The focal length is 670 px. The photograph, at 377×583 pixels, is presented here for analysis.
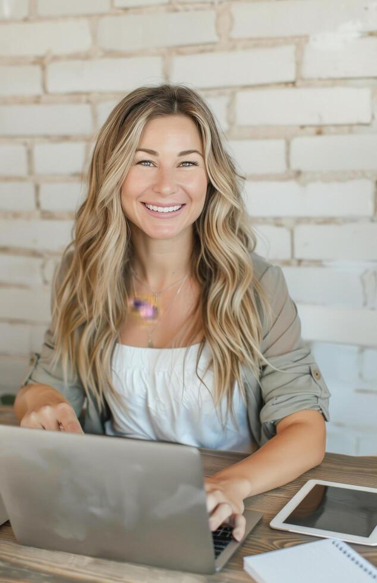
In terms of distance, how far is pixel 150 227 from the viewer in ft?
4.70

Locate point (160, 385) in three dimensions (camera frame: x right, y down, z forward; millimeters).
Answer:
(-60, 204, 1446)

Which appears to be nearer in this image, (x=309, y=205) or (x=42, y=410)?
(x=42, y=410)

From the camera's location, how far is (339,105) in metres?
1.68

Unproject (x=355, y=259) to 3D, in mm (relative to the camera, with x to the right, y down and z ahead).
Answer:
(436, -85, 1741)

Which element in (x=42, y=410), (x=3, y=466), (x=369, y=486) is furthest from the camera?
(x=42, y=410)

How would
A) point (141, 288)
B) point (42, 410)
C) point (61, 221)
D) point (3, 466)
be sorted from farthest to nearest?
point (61, 221)
point (141, 288)
point (42, 410)
point (3, 466)

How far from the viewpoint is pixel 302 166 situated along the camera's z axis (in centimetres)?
174

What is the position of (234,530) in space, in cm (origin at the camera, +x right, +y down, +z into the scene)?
(6, 33, 93)

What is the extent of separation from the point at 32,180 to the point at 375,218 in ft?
3.33

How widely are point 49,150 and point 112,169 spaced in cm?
66

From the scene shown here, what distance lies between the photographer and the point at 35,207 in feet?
6.67

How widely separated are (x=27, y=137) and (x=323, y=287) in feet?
3.24

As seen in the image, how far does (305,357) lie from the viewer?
140 centimetres

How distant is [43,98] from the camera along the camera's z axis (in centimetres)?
197

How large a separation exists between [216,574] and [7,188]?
1.50 metres

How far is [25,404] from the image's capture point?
1.43 meters

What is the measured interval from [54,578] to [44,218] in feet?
4.36

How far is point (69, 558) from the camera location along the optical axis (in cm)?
91

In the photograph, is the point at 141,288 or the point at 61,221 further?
the point at 61,221

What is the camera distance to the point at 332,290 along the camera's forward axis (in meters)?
1.78

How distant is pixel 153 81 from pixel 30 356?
0.93 meters
